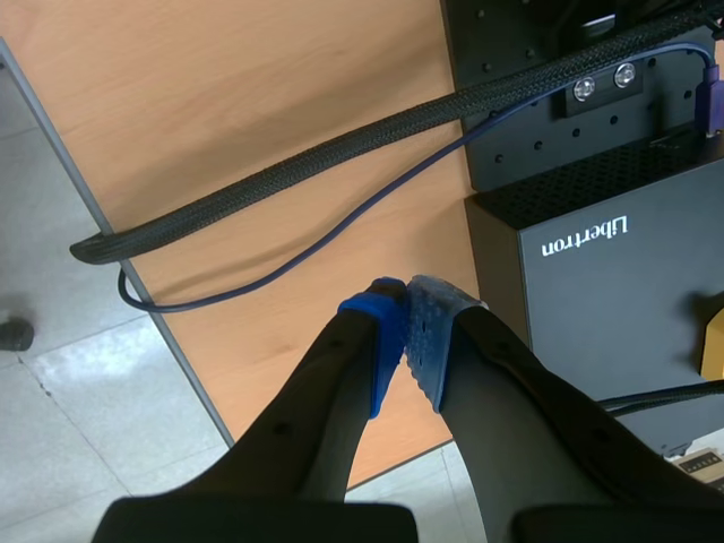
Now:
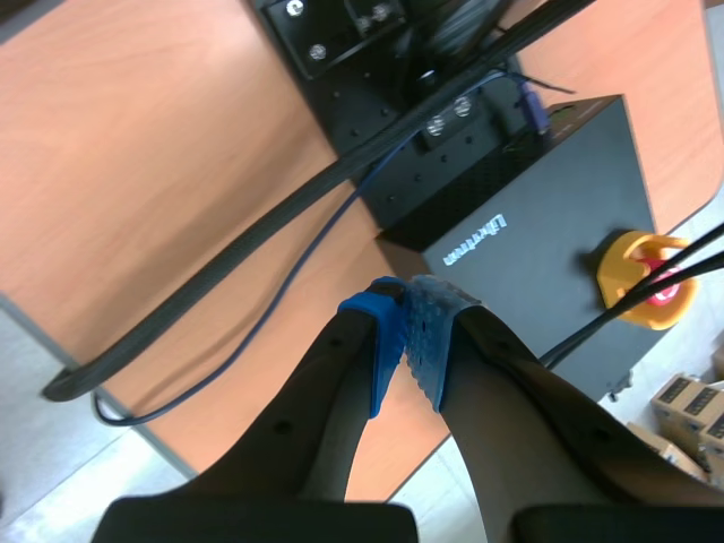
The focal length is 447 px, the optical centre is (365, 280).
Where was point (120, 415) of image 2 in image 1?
[140, 298]
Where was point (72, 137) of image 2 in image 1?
out of view
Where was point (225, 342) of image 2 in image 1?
[268, 258]
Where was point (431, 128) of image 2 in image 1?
[577, 90]
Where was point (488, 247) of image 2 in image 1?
[594, 250]
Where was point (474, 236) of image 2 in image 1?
[586, 232]
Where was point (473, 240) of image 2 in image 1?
[584, 236]
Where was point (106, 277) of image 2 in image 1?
[165, 146]
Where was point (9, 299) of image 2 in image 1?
[60, 137]
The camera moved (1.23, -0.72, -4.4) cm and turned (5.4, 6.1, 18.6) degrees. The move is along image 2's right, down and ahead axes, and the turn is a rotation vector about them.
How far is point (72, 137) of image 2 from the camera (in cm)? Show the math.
Same point in image 1: out of view, so can't triangulate
Depth by eye ≈ 27.5 cm
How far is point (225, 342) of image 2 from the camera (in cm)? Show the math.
Same point in image 1: (268, 258)
Lens distortion: small
Corrected for the turn = (268, 258) rotated by (-5.4, -6.1, -18.6) degrees = (222, 340)
Parallax in x = 222 - 225 = -3 px, too small to triangulate
Depth by eye ≈ 34.1 cm
